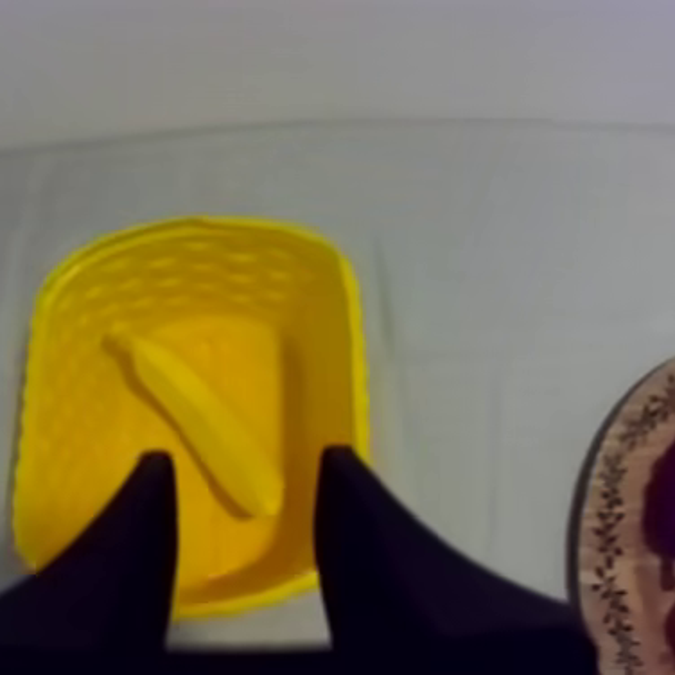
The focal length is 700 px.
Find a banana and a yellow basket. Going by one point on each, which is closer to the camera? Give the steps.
Banana: at (200, 417), depth ≈ 46.6 cm
Yellow basket: at (38, 413), depth ≈ 39.0 cm
Depths: 39.0 < 46.6
Answer: yellow basket
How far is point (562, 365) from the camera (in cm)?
47.7
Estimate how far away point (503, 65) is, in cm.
52.5
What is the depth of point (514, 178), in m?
0.551
